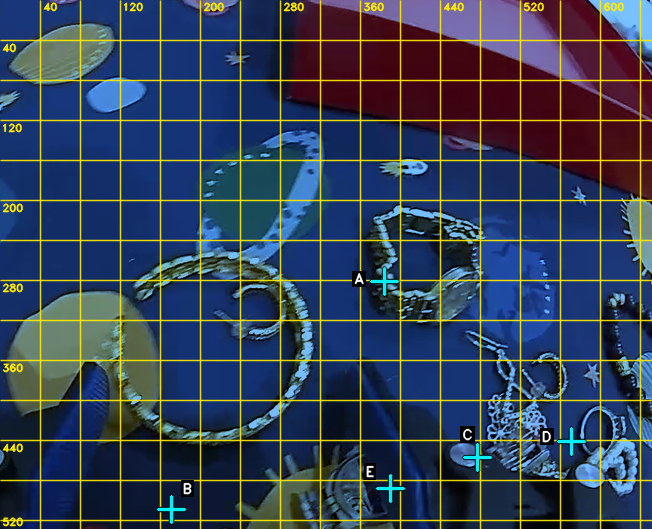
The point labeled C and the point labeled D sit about 3.8 in from each other.
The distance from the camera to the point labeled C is 3.1 in.
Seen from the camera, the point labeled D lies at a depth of 5.7 in.
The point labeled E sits 3.2 in from the camera.
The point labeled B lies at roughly 4.0 in from the camera.
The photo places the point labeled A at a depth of 5.6 in.
